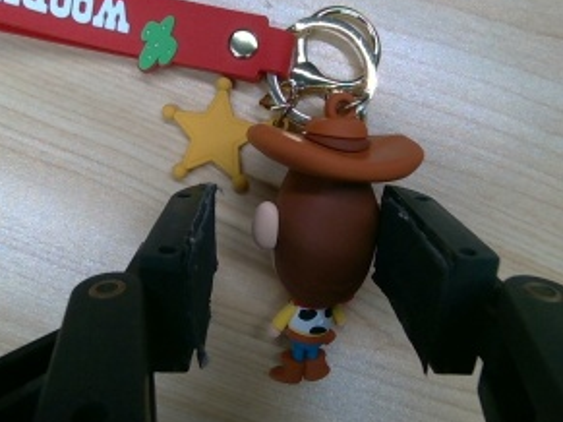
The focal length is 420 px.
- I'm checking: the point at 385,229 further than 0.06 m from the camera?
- Yes
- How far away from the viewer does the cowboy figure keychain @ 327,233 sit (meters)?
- 0.088 m
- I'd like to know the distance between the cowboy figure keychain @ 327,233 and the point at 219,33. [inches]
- 2.3 in
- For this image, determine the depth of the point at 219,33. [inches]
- 4.2 in
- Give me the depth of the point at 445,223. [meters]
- 0.080 m
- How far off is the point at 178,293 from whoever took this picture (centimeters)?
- 7.0 cm
